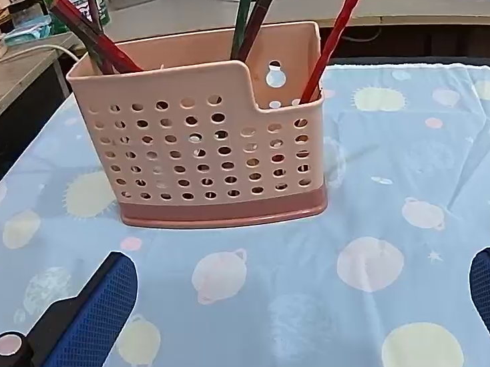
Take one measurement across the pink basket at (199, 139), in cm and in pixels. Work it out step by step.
Physical size ≈ 15.9 cm
Edge pixels: (191, 33), (211, 227)
Apparent size = √((211 − 191)² + (227 − 33)²) = 195 px
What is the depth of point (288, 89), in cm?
33.9
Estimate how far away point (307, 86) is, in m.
0.313
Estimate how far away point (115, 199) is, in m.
0.365
